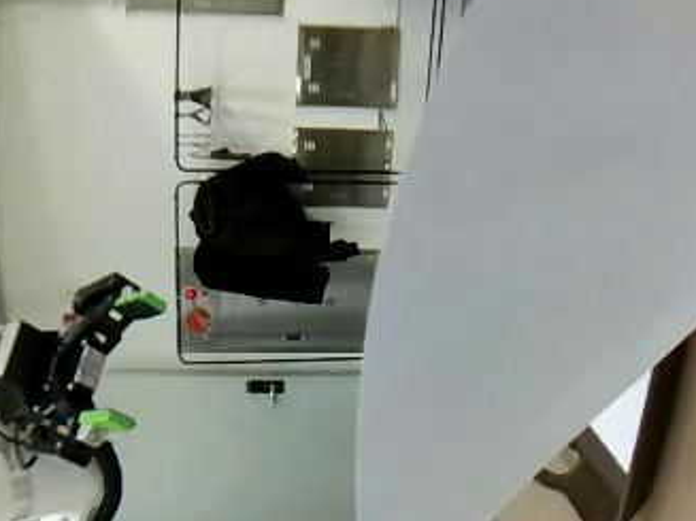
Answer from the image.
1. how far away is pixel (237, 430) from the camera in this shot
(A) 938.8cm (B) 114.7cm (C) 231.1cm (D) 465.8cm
(D)
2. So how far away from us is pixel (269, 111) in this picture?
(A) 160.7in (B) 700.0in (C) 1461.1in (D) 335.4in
(A)
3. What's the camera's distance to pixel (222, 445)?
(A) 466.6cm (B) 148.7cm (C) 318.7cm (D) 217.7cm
(A)
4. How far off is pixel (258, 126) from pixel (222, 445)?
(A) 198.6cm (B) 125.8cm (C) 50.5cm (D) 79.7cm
(A)
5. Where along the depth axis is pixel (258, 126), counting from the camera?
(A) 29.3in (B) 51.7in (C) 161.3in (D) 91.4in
(C)
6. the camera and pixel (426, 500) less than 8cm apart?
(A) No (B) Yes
(A)
